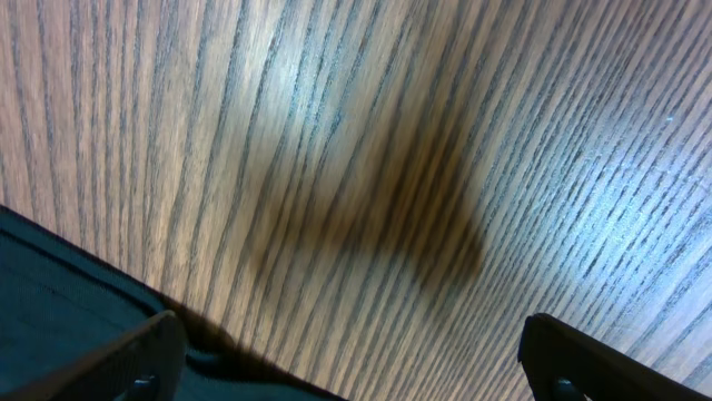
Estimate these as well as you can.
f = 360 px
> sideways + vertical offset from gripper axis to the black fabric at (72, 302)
Move 116 mm left and 29 mm down.
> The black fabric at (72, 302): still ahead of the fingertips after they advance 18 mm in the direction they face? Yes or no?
yes
